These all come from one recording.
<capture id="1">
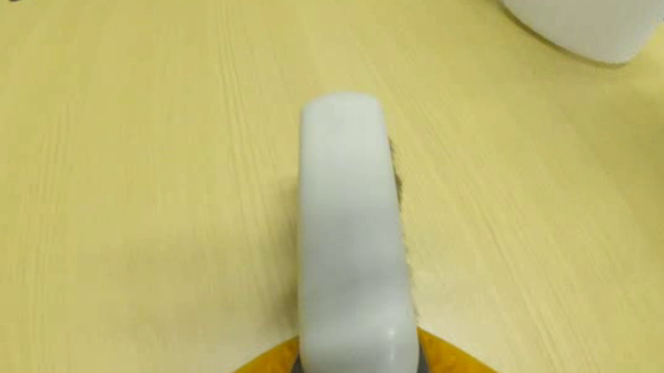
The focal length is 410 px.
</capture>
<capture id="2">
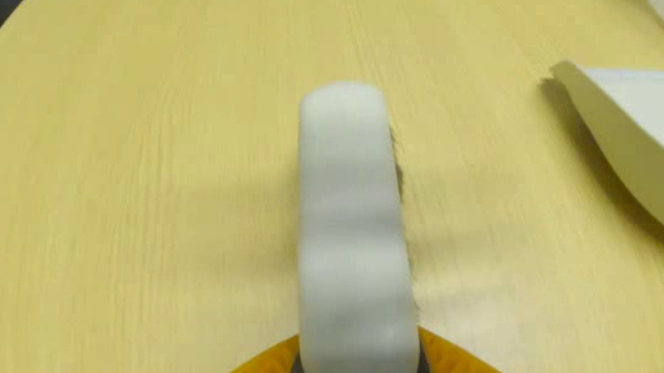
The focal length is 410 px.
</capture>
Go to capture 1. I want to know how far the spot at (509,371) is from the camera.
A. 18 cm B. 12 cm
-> A
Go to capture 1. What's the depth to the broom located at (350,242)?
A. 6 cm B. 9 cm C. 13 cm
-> C
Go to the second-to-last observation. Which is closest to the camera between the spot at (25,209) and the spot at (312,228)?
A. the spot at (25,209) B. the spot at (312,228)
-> B
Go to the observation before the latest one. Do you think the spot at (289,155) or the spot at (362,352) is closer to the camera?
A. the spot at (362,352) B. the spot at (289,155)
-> A
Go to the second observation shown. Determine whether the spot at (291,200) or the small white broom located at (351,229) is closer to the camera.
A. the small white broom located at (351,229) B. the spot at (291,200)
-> A
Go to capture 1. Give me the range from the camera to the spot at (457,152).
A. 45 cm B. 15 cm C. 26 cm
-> C
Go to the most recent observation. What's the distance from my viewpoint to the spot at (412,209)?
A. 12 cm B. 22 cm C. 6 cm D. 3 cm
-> B
